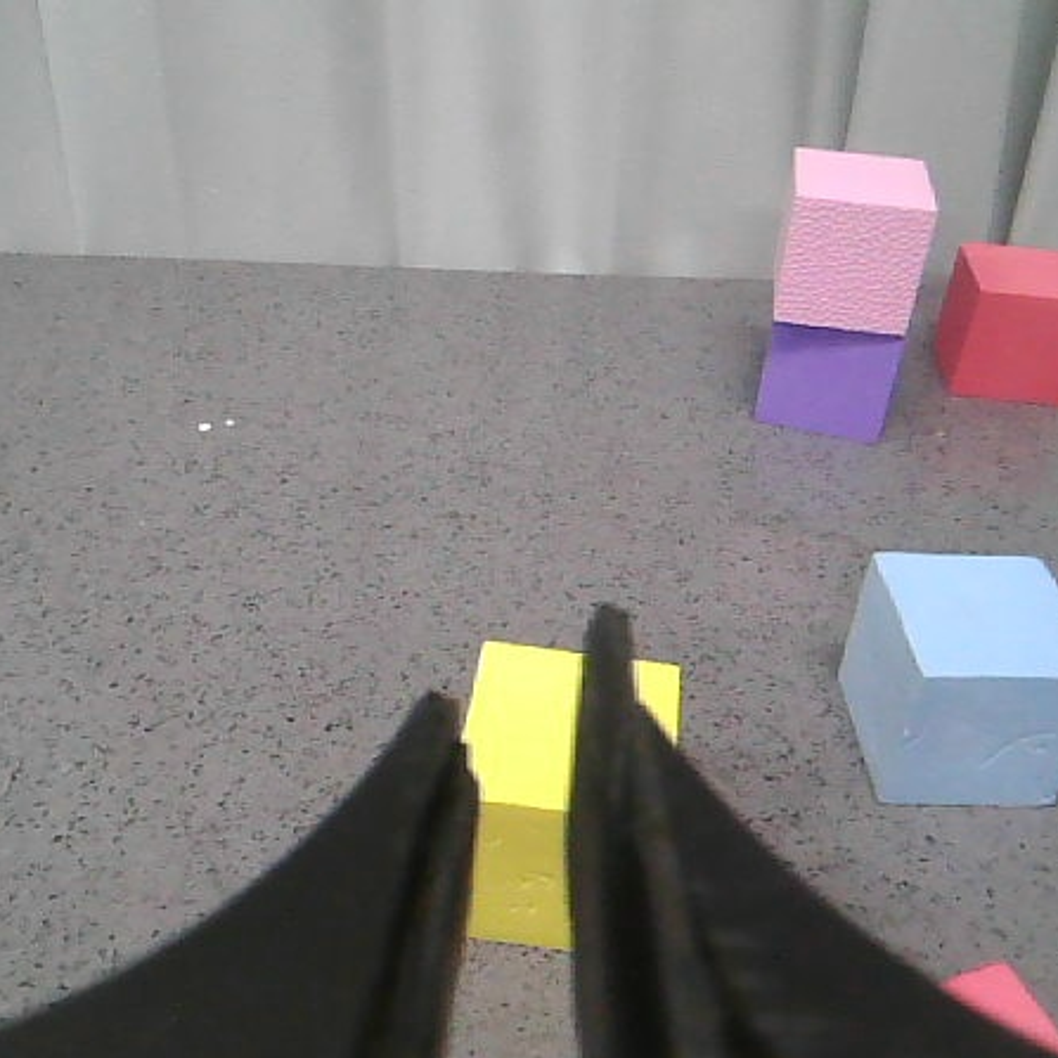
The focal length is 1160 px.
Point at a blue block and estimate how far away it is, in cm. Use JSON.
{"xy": [973, 675], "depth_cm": 35.2}
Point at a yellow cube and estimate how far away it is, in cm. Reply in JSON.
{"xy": [521, 720], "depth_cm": 32.4}
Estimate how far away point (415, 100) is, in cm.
64.8
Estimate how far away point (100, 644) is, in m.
0.427
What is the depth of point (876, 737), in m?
0.392
